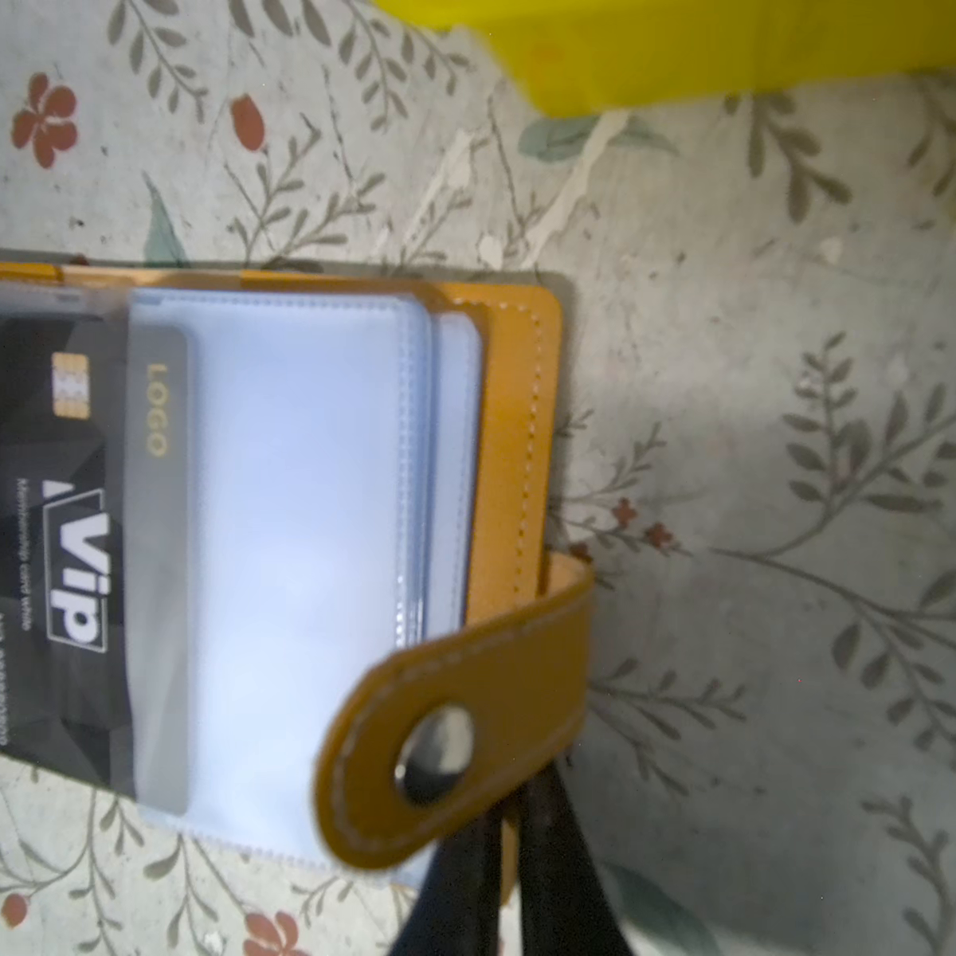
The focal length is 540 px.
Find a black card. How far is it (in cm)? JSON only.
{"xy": [44, 363], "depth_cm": 9.9}
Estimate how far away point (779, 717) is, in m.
0.086
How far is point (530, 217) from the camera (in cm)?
8.7
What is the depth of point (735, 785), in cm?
8.9
